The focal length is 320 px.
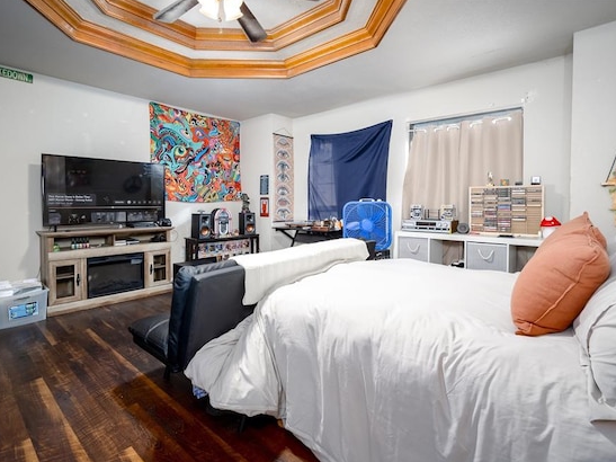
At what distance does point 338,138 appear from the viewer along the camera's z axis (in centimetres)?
449

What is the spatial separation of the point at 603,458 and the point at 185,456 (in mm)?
1368

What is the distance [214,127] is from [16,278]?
3.01 m

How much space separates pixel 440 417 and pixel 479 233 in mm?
2710

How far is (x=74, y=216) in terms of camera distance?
3290 millimetres

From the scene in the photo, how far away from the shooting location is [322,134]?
4684 mm

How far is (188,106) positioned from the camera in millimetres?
4290

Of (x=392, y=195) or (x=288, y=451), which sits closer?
(x=288, y=451)

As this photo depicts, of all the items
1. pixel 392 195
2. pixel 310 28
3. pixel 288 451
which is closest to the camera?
pixel 288 451

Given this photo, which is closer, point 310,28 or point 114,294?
point 310,28

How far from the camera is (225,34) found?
2.99 meters

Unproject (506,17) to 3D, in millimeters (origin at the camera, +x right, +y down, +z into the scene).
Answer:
(1444, -1559, 2463)

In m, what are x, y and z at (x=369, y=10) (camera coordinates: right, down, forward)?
(0.47, -1.69, 2.54)

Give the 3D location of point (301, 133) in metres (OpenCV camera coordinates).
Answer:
(-0.11, -1.48, 4.96)

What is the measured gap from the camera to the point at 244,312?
163 centimetres

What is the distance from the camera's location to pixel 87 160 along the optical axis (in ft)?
11.0

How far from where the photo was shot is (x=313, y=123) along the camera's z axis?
4.81 m

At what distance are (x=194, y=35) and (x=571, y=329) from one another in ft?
11.1

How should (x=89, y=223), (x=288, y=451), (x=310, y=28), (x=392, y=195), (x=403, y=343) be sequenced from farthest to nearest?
(x=392, y=195)
(x=89, y=223)
(x=310, y=28)
(x=288, y=451)
(x=403, y=343)

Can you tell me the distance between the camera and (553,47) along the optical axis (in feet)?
9.58

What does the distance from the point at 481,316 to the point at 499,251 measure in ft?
6.98

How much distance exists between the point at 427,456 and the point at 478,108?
3.46 m
